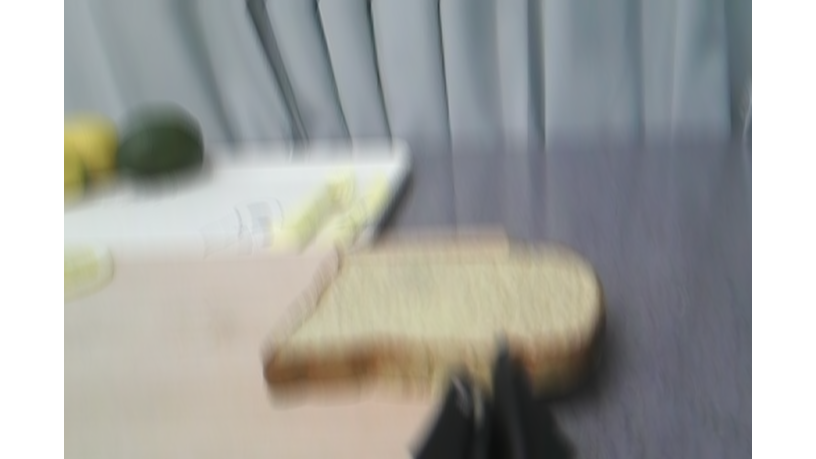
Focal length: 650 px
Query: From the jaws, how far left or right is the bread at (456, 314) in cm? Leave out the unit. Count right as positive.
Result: -1.3
